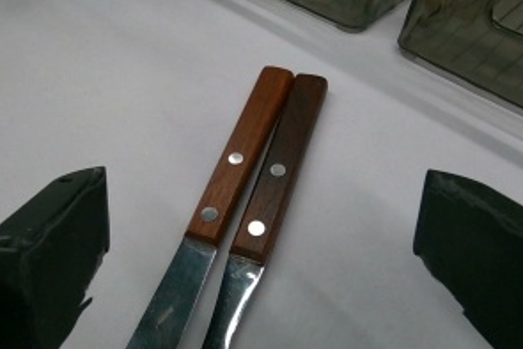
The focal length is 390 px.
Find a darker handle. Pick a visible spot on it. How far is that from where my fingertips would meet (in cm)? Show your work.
Where the fingertips would meet: at (253, 180), depth ≈ 11.2 cm
Darker handle: at (252, 243), depth ≈ 12.9 cm
Forward = object depth − fingertip depth = 12.9 − 11.2 = 1.7 cm
Right of the fingertips ≈ 0.1 cm
Down from the fingertips ≈ 2.2 cm
Straight-line distance = √(forward² + right² + down²) = √(1.7² + 0.1² + 2.2²) = 2.8 cm
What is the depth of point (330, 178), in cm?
15.6
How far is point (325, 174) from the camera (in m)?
0.158
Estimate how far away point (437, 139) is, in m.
0.166
